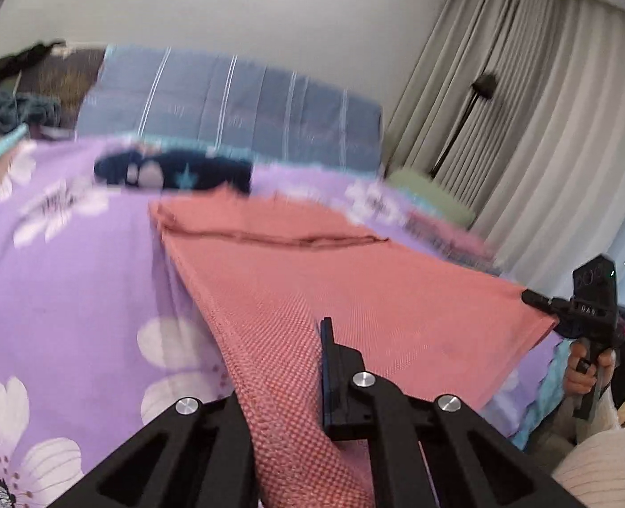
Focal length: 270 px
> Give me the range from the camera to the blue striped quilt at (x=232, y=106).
That's 39.1in.
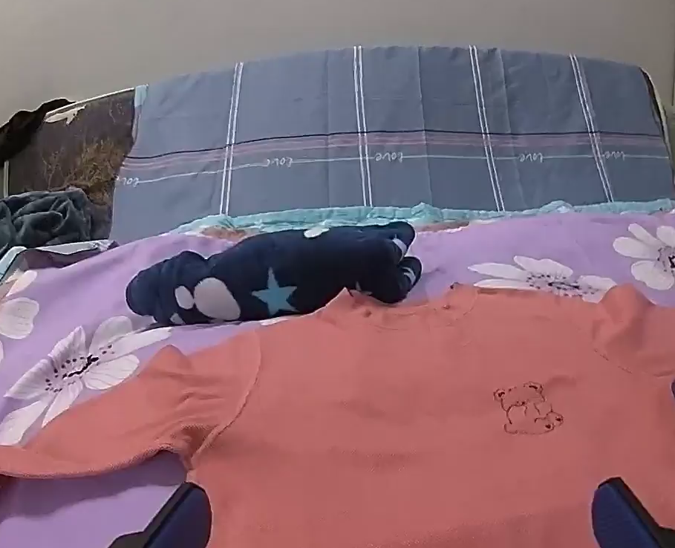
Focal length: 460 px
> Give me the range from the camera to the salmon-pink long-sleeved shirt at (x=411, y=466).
That's 11.1in.
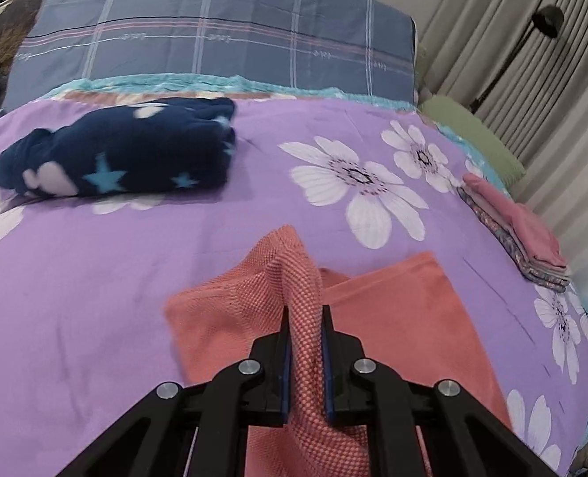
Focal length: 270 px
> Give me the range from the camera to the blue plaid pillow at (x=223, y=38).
That's 24.2in.
